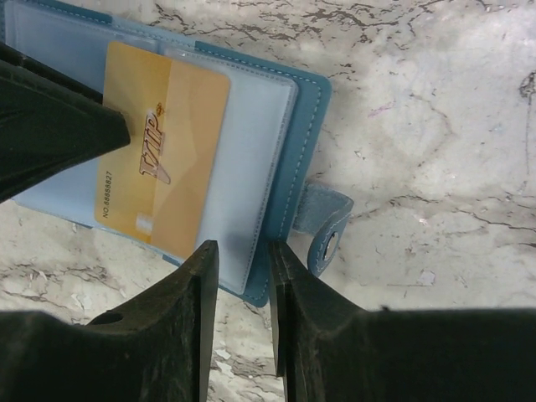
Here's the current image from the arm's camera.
<question>How far would the fingers have to move in a straight line to touch the snap strap?</question>
<answer>approx. 3.4 centimeters</answer>
